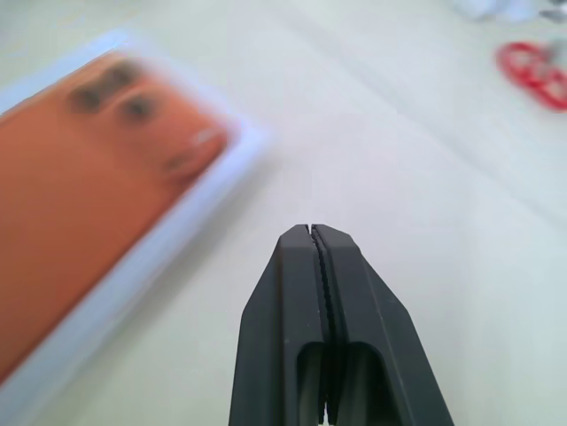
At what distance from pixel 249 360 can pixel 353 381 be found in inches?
0.73

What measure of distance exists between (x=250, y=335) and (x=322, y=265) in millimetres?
21

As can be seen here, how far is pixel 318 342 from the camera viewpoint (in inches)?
2.26

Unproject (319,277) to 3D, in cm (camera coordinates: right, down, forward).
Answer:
(0.8, 1.3, 7.2)

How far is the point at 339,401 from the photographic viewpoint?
63 mm

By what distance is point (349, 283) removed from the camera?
67mm

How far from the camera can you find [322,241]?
0.081 m

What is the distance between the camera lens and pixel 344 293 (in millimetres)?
65

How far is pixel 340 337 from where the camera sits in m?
0.060

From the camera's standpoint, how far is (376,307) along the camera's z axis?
0.064m

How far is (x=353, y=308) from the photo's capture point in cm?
6.3

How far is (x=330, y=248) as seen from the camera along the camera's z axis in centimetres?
7.6

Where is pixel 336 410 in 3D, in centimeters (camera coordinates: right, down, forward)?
(1.1, 3.7, 6.4)

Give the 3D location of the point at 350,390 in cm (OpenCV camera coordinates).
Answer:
(1.3, 3.1, 6.1)

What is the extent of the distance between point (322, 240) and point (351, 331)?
26mm
